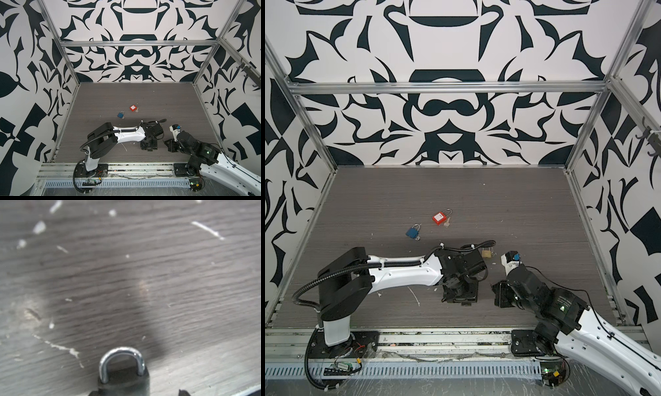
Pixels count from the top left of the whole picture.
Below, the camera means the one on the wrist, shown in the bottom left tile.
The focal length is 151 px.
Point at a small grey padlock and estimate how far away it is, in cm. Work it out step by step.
Location: (124, 395)
Edges: (98, 387), (149, 373)
Size in pixels = √((149 - 98)² + (387 - 373)²) = 53 px
Physical size ≈ 3.2 cm
Depth = focal length × physical size / size in pixels = 151 × 3.2 / 53 = 9.1 cm
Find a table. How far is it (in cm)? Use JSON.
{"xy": [149, 267], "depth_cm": 7.2}
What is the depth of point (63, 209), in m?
0.05
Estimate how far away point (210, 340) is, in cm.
11.2
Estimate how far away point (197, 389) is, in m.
0.14
